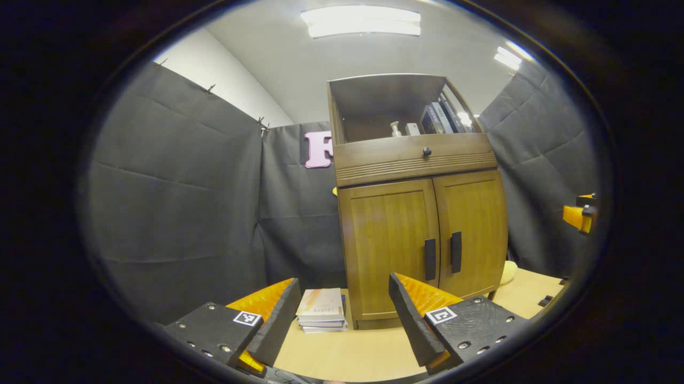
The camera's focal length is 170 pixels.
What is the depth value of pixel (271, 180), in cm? roughly 110.1 centimeters
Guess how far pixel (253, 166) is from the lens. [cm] roughly 106.1 centimeters
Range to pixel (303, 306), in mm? roughly 536 millimeters
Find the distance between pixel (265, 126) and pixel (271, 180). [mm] roughly 617 millimeters
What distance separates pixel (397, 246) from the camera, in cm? roughly 43.0 centimeters
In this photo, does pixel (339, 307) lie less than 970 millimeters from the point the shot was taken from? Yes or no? yes
